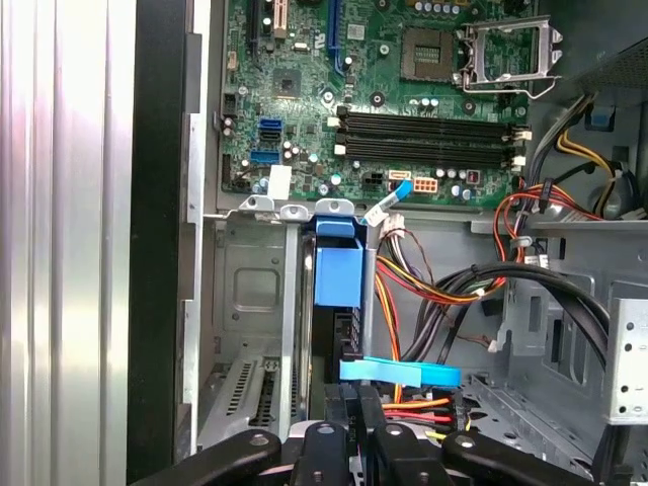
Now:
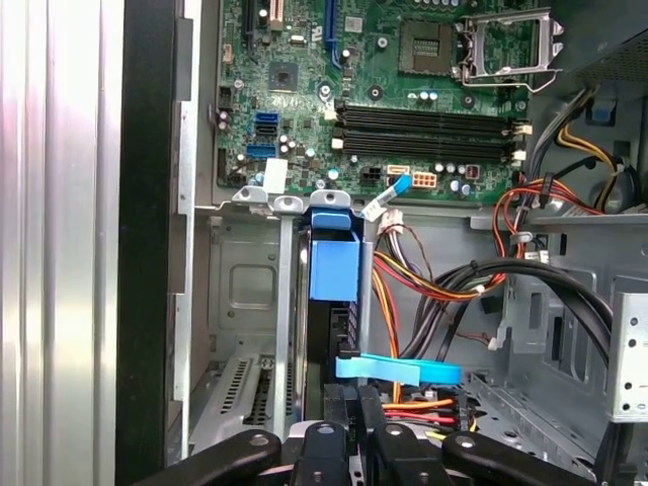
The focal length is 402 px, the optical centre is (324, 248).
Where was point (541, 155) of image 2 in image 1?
[540, 160]
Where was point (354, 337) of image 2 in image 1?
[357, 341]
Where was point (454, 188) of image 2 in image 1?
[454, 193]
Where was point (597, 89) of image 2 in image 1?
[596, 95]
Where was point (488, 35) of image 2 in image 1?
[489, 42]
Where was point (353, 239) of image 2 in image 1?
[357, 246]
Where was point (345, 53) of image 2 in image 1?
[348, 60]
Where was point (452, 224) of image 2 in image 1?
[452, 228]
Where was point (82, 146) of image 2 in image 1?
[89, 151]
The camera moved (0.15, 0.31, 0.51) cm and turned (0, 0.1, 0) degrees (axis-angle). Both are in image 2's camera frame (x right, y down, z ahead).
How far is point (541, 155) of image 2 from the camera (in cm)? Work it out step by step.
Same point in image 1: (540, 160)
Lens distortion: small
With the camera's turn undone = (540, 160) rotated by (0, -0.1, 0) degrees = (539, 160)
Disparity in y = 160 - 155 = 5 px, too small to triangulate
Depth ≈ 31.3 cm
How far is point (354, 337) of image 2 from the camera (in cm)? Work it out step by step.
Same point in image 1: (357, 341)
Lens distortion: small
With the camera's turn undone = (357, 341) rotated by (0, -0.1, 0) degrees = (356, 341)
Disparity in y = 341 - 337 = 4 px, too small to triangulate
Depth ≈ 18.3 cm
